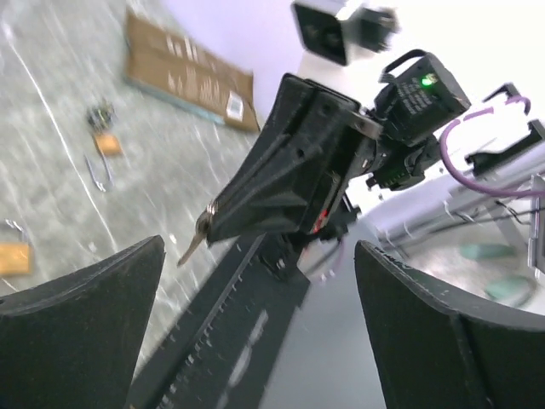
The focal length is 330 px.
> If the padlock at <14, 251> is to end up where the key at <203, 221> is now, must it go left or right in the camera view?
right
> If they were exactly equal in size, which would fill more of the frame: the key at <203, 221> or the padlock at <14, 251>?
the key
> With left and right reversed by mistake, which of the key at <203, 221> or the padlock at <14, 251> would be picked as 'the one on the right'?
the padlock
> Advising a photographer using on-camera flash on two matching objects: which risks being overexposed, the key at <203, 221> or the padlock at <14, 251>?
the key
